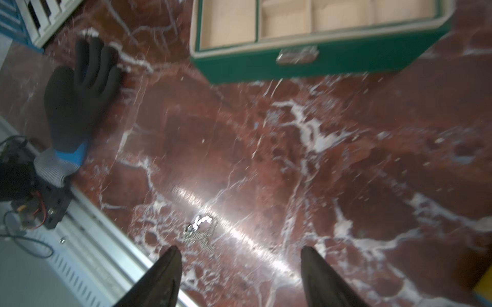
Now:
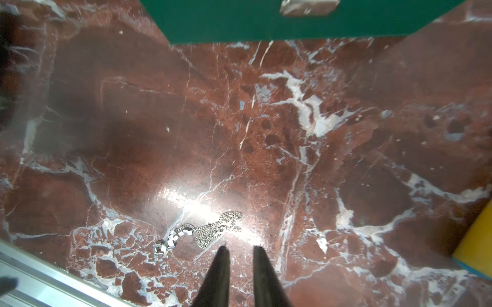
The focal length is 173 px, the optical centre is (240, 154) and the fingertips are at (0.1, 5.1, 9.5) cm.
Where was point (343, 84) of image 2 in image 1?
[340, 110]
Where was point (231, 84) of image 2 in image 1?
[249, 110]
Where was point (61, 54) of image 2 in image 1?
[147, 92]
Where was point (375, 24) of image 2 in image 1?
[364, 62]
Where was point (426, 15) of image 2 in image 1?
[412, 52]
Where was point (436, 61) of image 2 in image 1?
[434, 89]
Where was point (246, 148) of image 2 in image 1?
[257, 158]
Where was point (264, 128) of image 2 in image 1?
[272, 143]
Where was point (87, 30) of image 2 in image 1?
[163, 78]
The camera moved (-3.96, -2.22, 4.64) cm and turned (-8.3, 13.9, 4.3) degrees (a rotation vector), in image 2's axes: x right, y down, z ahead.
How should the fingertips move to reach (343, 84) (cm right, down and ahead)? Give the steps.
Match in image 1: (340, 110)
Lens distortion: small
Without the rotation = (340, 110) rotated by (8.3, -13.9, -4.3) degrees = (289, 82)
Shift in x = 289 - 343 = -54 px
Pixels from centre = 289 - 240 = 49 px
Depth = (focal length * move right - pixels from centre * move ahead) / shift = (173 * (-3.96) - 49 * 4.64) / (-54) = (-685.08 - 227.36) / (-54) = -912.44 / (-54) = 16.9 cm
Right of the camera: about 10.1 cm
Down from the camera: about -6.4 cm
From the fingertips = (right, down, depth) - fingertips = (10.1, -6.4, 16.9) - (0.1, 5.1, 9.5) = (10.0, -11.5, 7.4) cm
Is that point where the fingertips would close? no
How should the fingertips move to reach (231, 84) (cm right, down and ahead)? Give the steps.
Match in image 1: (249, 110)
Lens distortion: small
Without the rotation = (249, 110) rotated by (8.3, -13.9, -4.3) degrees = (201, 82)
Shift in x = 201 - 231 = -30 px
Pixels from centre = 201 - 240 = -39 px
Depth = (focal length * move right - pixels from centre * move ahead) / shift = (173 * (-3.96) - (-39) * 4.64) / (-30) = (-685.08 - (-180.96)) / (-30) = -504.12 / (-30) = 16.8 cm
Right of the camera: about -0.9 cm
Down from the camera: about -6.4 cm
From the fingertips = (right, down, depth) - fingertips = (-0.9, -6.4, 16.8) - (0.1, 5.1, 9.5) = (-1.0, -11.5, 7.3) cm
Is that point where the fingertips would close? no
